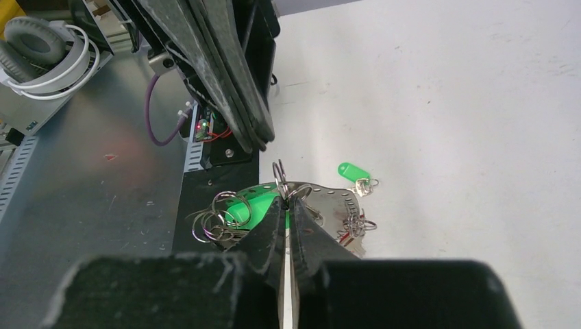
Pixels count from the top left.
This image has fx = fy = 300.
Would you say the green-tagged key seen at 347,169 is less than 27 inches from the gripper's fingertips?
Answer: yes
